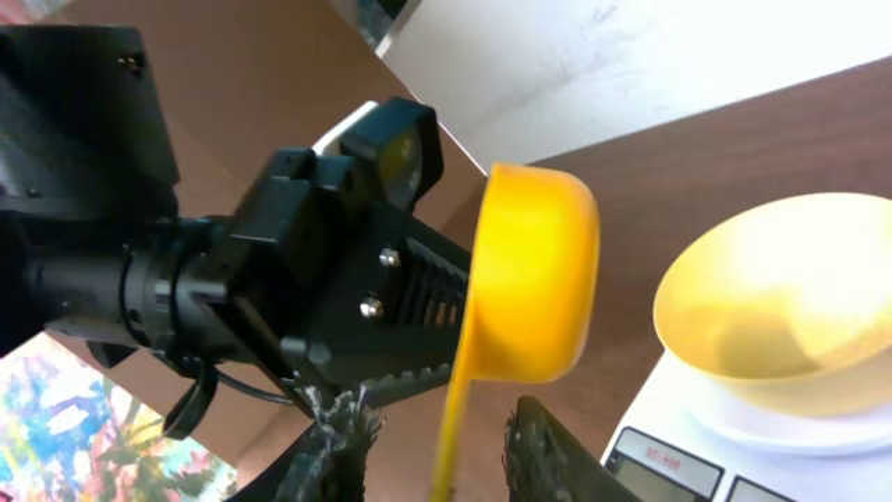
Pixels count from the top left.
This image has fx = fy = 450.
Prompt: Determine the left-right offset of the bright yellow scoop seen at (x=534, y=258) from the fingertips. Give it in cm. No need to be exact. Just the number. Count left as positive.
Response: -2

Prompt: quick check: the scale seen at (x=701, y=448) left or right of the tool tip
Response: right

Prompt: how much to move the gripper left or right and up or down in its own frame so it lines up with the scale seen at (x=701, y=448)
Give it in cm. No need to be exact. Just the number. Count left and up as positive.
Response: (-14, -13)

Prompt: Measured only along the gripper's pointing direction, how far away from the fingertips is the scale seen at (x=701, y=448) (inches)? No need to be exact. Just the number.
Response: 4

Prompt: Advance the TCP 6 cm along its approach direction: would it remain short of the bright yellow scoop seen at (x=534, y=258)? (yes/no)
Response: no

